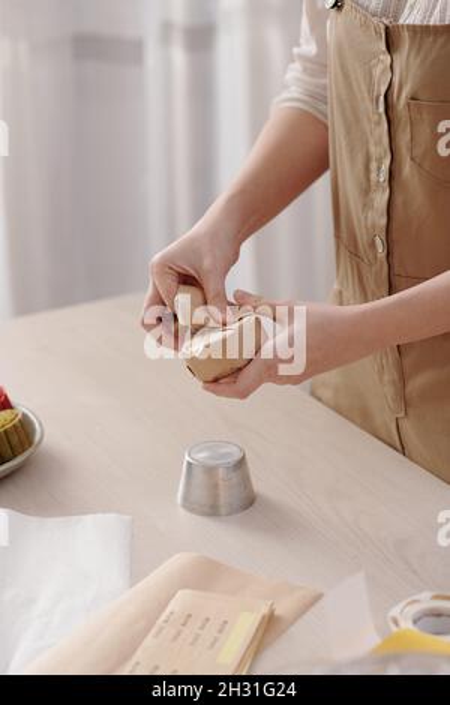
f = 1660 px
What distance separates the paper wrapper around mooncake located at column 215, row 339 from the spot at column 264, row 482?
About 14 centimetres, straight-line.

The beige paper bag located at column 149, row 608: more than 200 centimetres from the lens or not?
Nope.

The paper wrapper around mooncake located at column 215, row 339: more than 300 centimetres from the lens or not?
Nope.

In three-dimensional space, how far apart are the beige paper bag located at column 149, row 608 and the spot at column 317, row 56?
Approximately 66 centimetres.

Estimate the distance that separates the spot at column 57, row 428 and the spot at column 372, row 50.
Roughly 46 centimetres in a straight line.

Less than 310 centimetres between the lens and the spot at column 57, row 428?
Yep.

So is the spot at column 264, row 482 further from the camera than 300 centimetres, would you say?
Nope.

